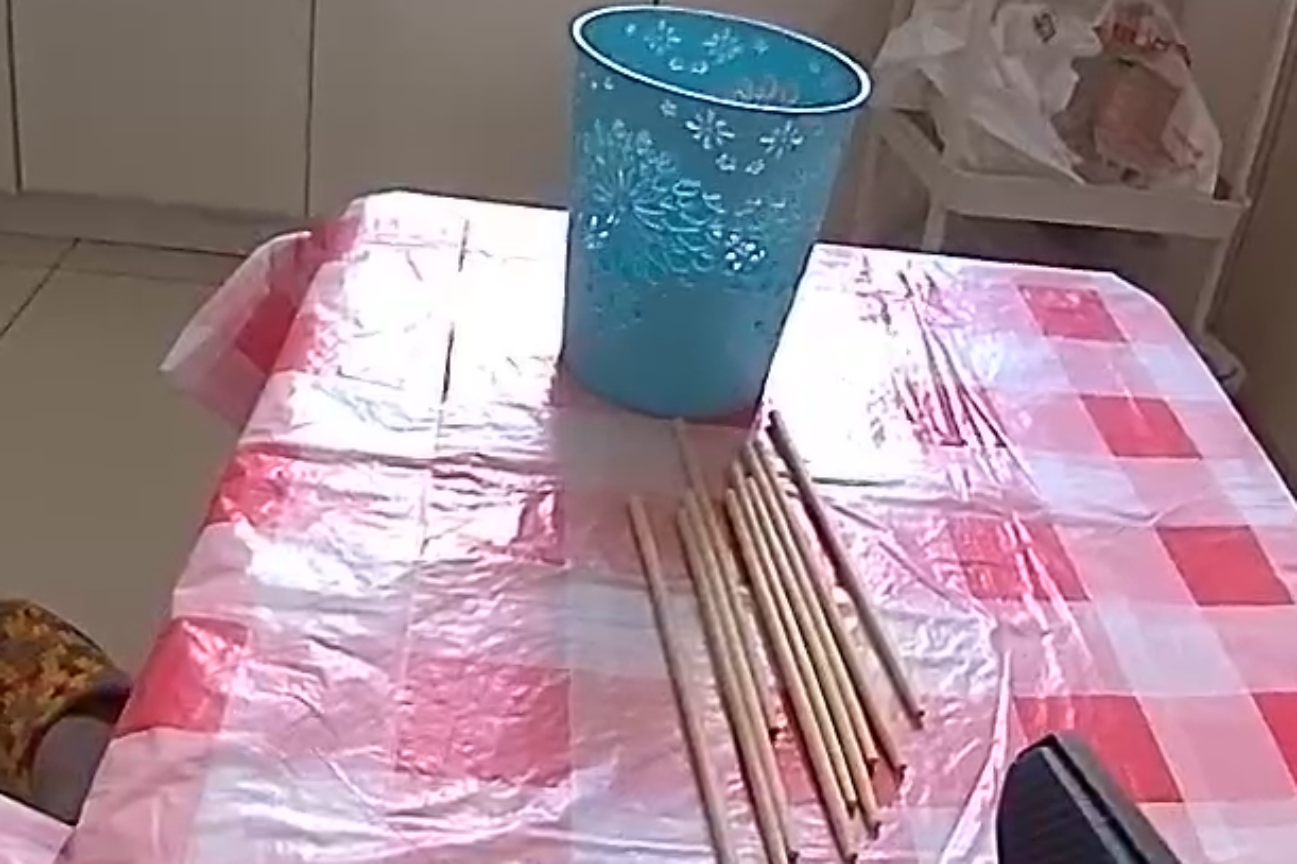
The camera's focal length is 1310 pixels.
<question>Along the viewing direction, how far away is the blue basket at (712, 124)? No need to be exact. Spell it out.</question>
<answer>fifty centimetres</answer>
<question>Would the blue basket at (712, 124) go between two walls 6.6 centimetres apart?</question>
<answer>nope</answer>
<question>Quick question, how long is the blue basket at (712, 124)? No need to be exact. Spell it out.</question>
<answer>nineteen centimetres</answer>
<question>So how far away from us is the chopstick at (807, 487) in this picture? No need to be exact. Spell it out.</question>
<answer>fifty-five centimetres</answer>
